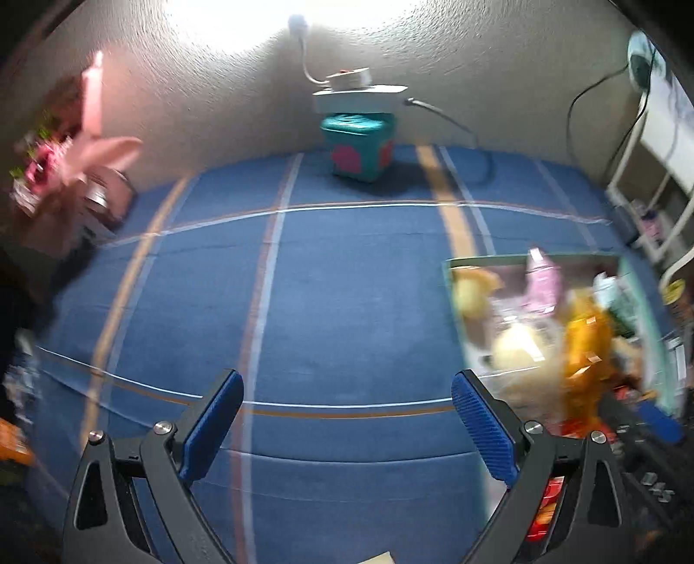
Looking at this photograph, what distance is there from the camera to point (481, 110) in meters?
0.312

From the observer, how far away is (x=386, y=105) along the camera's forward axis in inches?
9.97

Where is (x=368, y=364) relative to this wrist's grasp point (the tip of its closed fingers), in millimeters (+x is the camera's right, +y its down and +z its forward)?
(19, 18, 79)

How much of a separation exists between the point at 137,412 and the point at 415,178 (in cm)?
43.7

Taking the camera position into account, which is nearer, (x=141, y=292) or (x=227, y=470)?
(x=227, y=470)

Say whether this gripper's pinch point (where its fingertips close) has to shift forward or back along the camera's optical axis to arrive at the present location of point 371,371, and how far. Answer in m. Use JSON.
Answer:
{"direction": "forward", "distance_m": 0.075}

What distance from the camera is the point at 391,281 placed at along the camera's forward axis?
0.247m

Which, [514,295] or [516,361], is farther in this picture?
[514,295]

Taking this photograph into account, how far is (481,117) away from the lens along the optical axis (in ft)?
1.056

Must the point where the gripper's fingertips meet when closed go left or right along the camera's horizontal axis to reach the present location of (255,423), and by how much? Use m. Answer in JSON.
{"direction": "left", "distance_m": 0.072}

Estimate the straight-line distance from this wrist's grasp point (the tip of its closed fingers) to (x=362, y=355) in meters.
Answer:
0.085

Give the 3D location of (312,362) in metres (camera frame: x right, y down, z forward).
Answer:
(-0.027, 0.053, 0.214)

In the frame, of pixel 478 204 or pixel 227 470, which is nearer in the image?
pixel 227 470

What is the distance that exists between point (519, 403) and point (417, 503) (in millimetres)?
103

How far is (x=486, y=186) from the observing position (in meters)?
0.314

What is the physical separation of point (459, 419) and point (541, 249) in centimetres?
22.3

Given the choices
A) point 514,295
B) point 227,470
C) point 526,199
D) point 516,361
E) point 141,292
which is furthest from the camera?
point 526,199

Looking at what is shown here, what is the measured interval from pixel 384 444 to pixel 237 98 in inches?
18.68

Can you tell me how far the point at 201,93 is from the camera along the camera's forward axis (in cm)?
27.7

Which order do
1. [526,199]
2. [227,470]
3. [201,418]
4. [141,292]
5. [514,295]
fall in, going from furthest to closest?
[526,199]
[141,292]
[514,295]
[227,470]
[201,418]

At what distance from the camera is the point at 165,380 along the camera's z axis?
211 mm

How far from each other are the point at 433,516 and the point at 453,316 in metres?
0.170

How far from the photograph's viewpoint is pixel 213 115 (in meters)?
0.315

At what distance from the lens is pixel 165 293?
0.266 m

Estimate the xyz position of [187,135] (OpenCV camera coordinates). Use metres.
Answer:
(-0.273, -0.282, 0.337)

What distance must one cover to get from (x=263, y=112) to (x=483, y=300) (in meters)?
0.399

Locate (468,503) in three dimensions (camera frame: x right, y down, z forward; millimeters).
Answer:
(93, 155, 141)
